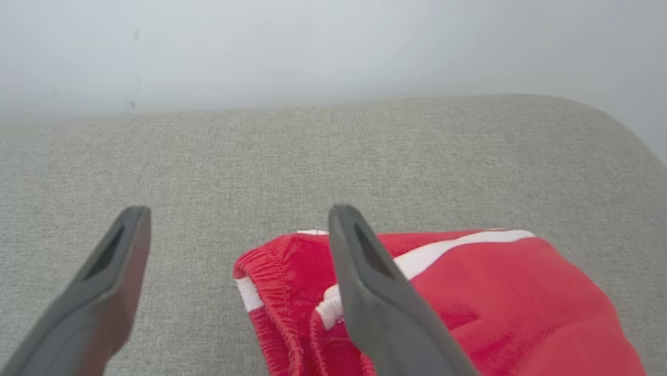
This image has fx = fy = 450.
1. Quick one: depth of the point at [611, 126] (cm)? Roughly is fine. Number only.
40
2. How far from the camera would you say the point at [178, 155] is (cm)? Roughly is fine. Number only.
32
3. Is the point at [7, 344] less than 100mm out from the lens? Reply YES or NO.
NO.
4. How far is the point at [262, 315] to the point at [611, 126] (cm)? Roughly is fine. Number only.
33
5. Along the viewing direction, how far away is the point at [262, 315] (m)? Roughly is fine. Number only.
0.21
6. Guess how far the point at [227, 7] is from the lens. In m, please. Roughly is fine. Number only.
0.43
